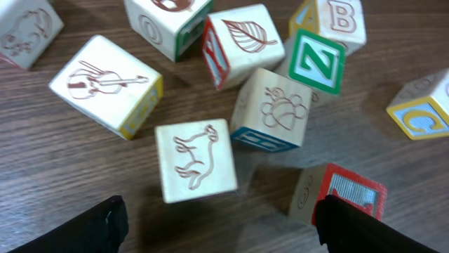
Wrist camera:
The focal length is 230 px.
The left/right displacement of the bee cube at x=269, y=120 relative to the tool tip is 2.1cm to the right.
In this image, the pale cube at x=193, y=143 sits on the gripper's left.
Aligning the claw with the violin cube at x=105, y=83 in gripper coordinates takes 4.9cm to the left and 4.7cm up.
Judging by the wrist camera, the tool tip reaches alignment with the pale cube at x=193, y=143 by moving up.
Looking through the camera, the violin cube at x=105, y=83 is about 9.3cm away.
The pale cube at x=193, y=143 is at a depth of 9.6cm.
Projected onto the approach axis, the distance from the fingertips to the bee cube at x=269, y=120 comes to 2.4cm.
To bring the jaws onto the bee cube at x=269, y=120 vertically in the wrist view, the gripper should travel 2.9cm up.
